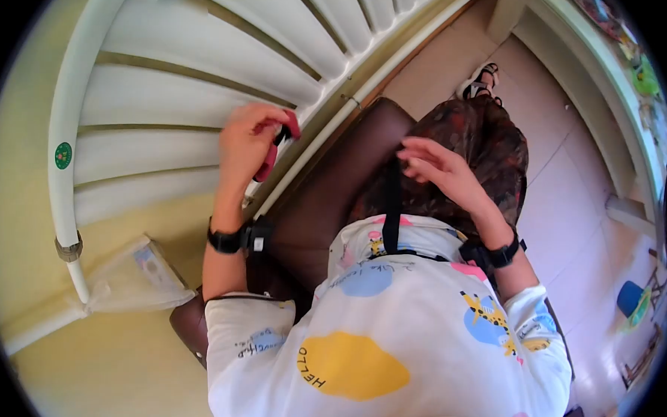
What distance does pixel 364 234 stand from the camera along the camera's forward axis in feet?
1.374

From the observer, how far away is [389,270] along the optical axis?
27.4 centimetres

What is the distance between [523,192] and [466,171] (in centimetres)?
31.4

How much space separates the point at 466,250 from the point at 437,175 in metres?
0.132

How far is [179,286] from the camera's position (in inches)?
17.59

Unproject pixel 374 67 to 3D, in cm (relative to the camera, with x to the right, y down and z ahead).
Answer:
(13.3, -45.7, 63.5)

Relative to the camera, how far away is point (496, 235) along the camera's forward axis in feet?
0.861

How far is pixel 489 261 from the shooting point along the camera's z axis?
0.946 feet

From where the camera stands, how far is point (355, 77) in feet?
2.129

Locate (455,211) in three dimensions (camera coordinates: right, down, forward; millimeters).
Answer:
(234, 4, 399)

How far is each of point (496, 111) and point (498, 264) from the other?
50.2cm

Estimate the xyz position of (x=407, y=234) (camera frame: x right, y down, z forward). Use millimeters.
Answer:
(128, 44, 384)

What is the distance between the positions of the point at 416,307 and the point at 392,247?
0.165 meters

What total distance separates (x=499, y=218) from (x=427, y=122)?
244 millimetres

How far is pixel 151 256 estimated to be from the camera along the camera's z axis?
0.431m

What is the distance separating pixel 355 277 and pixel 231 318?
0.172 metres

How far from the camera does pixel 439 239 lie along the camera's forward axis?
1.252 ft

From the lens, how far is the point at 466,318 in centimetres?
20.0
